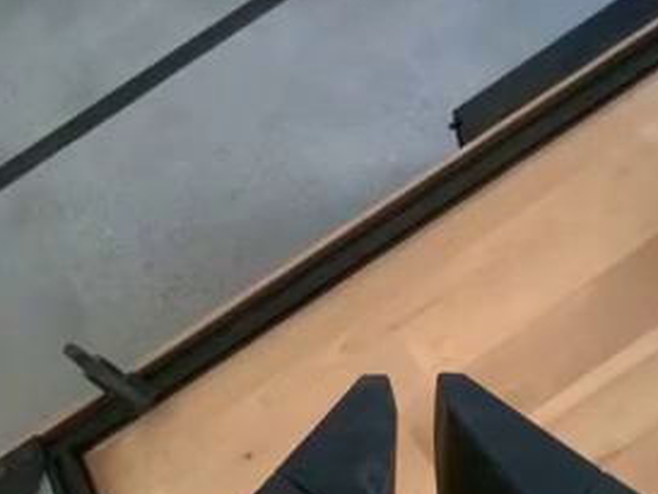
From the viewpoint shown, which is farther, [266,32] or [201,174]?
[266,32]

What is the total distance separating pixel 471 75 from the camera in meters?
1.722

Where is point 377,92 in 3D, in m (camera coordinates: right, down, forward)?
(0.108, -0.344, 1.763)

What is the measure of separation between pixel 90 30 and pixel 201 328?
181.1cm

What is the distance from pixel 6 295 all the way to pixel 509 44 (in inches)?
49.12

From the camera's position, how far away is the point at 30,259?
5.788 feet

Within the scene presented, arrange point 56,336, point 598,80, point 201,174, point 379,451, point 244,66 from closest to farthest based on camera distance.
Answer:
1. point 379,451
2. point 598,80
3. point 56,336
4. point 201,174
5. point 244,66

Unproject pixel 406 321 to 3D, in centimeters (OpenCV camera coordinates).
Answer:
(5.1, 4.9, 51.1)

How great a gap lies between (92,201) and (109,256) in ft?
0.567

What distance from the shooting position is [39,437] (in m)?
0.516

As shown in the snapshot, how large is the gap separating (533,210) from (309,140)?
124.6cm

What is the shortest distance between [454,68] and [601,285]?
52.35 inches

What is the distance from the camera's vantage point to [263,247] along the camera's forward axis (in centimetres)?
162.5

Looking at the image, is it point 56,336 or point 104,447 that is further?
point 56,336

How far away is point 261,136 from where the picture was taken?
178.3 centimetres

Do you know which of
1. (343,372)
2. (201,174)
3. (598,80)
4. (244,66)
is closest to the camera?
(343,372)

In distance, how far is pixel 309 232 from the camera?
1613 mm

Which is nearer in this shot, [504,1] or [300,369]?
[300,369]

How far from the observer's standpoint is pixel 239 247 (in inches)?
64.53

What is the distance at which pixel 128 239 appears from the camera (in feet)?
5.650

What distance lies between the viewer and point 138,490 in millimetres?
501

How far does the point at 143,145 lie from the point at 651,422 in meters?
1.588

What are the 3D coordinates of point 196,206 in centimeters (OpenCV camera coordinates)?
(-29.2, -8.9, 172.4)
